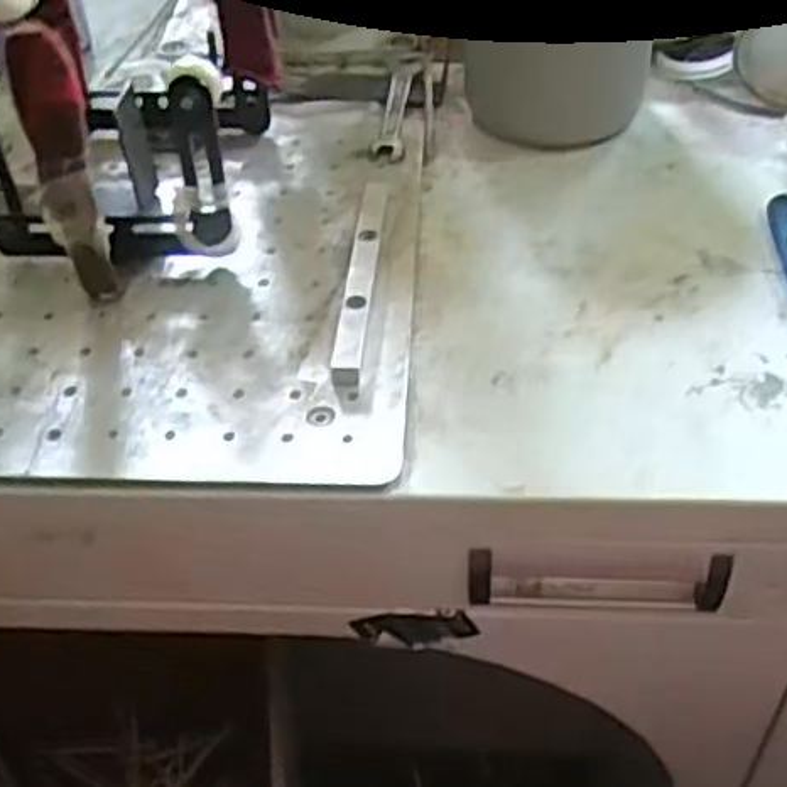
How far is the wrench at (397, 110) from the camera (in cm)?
59.7
